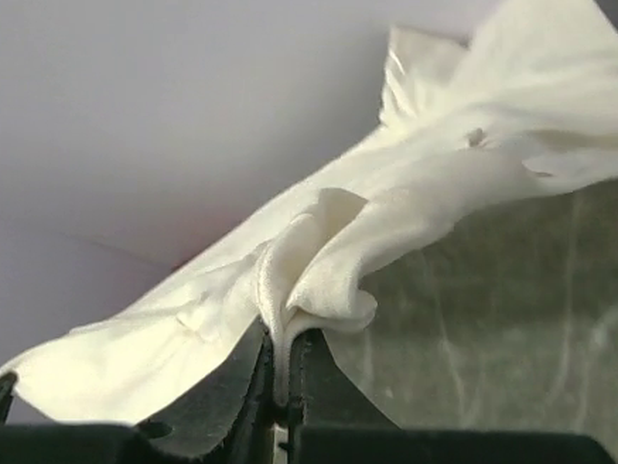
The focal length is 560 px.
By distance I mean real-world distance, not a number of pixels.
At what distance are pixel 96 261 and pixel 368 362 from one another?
0.597 metres

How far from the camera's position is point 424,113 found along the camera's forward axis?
48.7cm

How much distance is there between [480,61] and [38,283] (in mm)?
791

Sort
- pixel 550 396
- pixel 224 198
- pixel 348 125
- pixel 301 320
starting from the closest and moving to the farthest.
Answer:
pixel 301 320 → pixel 550 396 → pixel 348 125 → pixel 224 198

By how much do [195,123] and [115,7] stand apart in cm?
17.6

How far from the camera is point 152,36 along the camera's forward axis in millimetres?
546

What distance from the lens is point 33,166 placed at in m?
0.770

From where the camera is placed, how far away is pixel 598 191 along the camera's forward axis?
479mm

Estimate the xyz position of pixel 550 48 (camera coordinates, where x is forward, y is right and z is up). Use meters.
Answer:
(0.413, 0.178, 0.134)

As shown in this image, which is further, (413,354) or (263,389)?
(413,354)

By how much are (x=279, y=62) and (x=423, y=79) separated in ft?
0.501

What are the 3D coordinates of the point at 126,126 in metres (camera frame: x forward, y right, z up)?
(0.678, -0.221, 0.127)

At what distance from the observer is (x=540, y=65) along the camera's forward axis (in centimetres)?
41.1

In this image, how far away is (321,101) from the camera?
620mm

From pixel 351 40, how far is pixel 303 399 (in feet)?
1.637

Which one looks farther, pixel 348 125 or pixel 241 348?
pixel 348 125

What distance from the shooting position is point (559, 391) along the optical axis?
450 mm

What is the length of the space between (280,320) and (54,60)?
55.5 centimetres

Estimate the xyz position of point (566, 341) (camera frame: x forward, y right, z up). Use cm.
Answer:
(45.9, 21.5, -9.2)

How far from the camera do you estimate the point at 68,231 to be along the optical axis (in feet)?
3.148

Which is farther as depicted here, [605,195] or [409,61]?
[409,61]

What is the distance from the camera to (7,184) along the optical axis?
2.688ft

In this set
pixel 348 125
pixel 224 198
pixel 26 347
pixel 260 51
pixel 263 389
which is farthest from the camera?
pixel 26 347
